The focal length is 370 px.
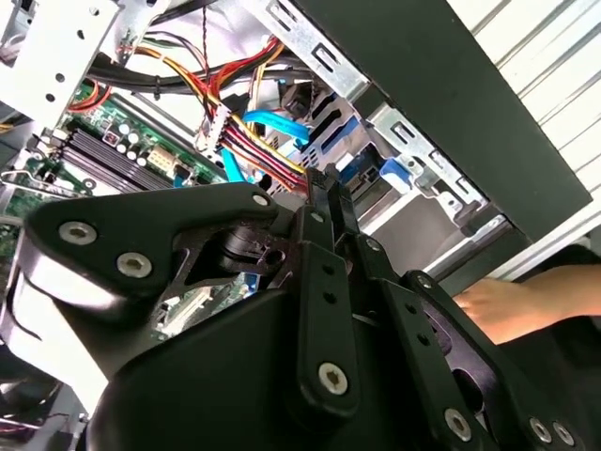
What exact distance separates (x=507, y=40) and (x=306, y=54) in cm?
25.5

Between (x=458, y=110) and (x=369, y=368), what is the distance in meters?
0.118

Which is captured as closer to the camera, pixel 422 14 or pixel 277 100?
pixel 422 14

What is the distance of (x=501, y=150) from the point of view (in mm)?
166

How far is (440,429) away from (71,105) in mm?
303

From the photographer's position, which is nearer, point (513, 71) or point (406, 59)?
point (406, 59)

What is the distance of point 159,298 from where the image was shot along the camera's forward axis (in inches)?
2.79

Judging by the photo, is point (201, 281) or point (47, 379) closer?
point (201, 281)

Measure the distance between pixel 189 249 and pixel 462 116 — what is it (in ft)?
0.409

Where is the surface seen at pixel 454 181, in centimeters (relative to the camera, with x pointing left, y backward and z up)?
(-7.5, -17.9, 2.0)

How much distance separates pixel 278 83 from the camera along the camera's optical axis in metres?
0.304

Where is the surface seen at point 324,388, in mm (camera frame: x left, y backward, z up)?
(-4, -62, -28)

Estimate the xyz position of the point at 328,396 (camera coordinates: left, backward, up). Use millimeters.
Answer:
(-5, -61, -28)

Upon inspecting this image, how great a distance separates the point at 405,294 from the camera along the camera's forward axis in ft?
0.326

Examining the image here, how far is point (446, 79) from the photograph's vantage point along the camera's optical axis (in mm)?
145

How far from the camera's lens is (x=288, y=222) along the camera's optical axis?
120mm

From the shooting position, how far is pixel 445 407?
70mm

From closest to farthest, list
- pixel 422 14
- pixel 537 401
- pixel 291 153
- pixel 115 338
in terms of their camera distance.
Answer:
pixel 115 338 < pixel 537 401 < pixel 422 14 < pixel 291 153

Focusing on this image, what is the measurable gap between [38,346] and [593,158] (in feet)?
1.571

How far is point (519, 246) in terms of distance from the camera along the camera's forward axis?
201 millimetres

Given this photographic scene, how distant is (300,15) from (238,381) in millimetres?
122

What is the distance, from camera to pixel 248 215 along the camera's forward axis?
10.5cm

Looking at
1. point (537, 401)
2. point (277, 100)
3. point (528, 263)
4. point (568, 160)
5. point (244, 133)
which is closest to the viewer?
point (537, 401)
